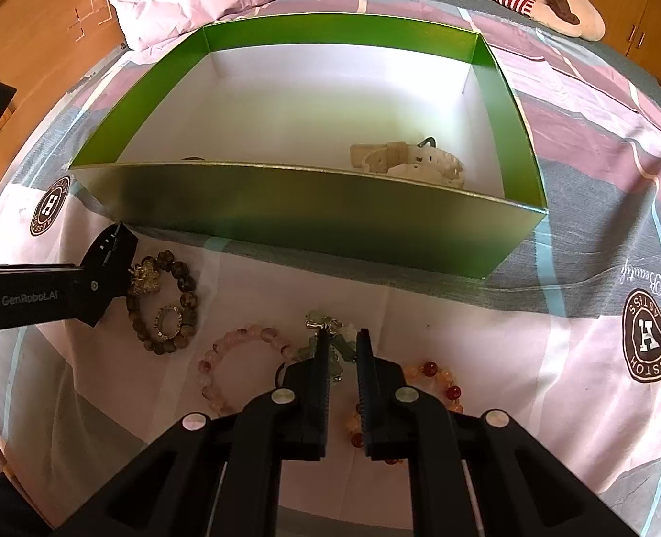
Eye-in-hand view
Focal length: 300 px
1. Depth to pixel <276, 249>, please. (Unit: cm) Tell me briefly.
Pixel <276, 249> sits 16.9 cm from the camera.
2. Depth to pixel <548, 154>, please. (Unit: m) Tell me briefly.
The camera is separated from pixel <548, 154> by 0.198 m.
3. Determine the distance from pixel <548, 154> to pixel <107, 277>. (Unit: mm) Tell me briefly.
Measured point to point, pixel <548, 154> and pixel <107, 277> are 347 mm apart.
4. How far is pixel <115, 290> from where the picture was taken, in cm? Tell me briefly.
Measured from the camera, pixel <115, 290> is 13.9 cm away.
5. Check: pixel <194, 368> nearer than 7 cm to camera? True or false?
False.
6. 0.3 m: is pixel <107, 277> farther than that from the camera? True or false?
False.
